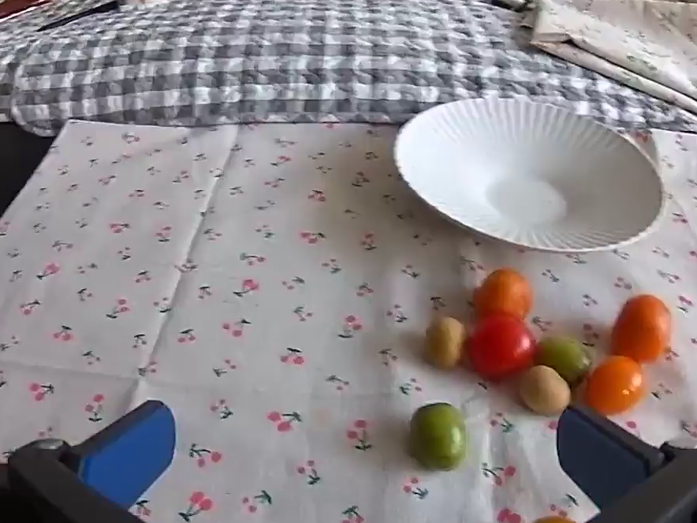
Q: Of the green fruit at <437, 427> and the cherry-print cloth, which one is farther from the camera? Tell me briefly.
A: I'd go with the cherry-print cloth.
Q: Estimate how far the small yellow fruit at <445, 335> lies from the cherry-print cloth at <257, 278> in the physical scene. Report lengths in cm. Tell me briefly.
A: I'd say 14.1 cm.
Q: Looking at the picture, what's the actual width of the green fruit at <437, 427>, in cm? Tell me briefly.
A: Something like 2.9 cm.
